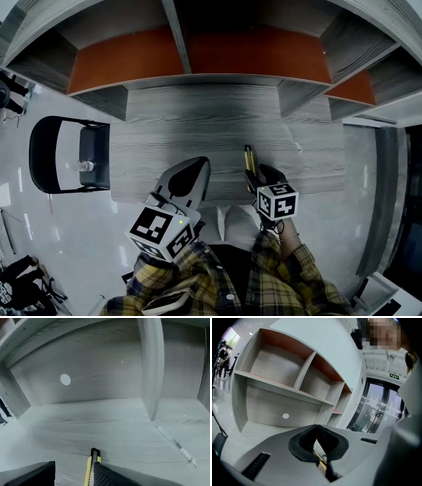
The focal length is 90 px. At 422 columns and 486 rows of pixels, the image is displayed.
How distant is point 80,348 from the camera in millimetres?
295

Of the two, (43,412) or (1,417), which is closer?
(43,412)

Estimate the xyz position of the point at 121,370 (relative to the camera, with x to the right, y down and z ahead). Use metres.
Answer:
(0.060, -0.108, 0.332)

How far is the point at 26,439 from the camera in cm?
23.0

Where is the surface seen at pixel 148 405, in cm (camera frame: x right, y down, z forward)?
(13.4, 0.7, 29.3)

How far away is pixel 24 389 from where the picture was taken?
39.1cm

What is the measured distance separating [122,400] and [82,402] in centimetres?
16.8

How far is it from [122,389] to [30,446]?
15.19 inches

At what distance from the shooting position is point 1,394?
0.265 m

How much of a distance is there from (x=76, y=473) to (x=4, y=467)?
24.7 cm

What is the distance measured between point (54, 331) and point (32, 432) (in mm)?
377

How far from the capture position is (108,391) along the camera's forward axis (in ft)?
1.247

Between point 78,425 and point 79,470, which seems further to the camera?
point 78,425

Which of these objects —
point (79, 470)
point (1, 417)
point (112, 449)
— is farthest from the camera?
point (1, 417)

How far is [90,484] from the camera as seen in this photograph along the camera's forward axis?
122 mm

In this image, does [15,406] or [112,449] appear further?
[15,406]

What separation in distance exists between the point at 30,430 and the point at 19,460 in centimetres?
13.3

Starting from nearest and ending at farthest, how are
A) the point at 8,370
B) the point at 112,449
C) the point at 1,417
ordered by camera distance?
the point at 112,449 < the point at 8,370 < the point at 1,417

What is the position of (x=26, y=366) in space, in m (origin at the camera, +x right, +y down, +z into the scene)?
(-0.352, -0.187, 0.322)

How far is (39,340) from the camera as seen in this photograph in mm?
255

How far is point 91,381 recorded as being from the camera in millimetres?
363

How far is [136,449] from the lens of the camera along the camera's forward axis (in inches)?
7.72

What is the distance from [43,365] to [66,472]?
1.333ft
